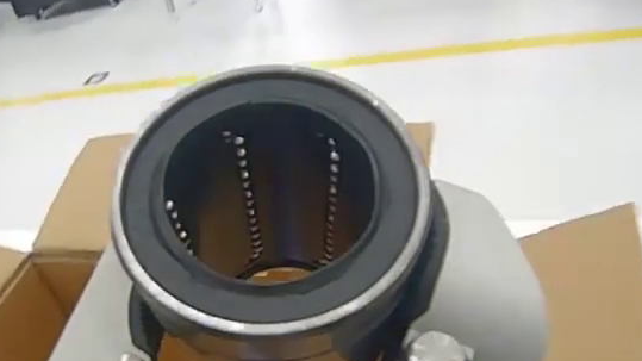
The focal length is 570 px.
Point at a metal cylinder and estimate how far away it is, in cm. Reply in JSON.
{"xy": [270, 216], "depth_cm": 12.3}
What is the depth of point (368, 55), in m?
2.50
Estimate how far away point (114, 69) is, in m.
3.03
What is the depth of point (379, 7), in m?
2.91
